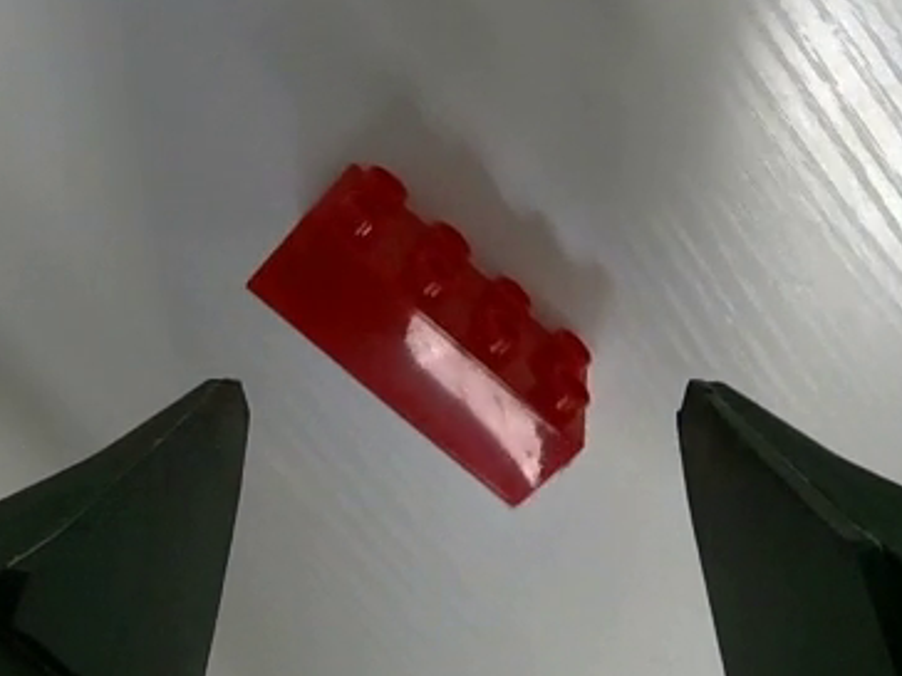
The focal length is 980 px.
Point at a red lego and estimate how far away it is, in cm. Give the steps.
Pixel: (380, 286)
Edge pixels: (305, 218), (578, 452)
Size in the image = √((578 − 305)² + (452 − 218)²) = 360 px
Actual size ≈ 6.3 cm
Depth = focal length × actual size ÷ size in the image = 980 × 6.3 ÷ 360 = 17.1 cm
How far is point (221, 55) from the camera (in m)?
0.185
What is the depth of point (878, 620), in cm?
7.9
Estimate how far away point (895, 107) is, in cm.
17.4
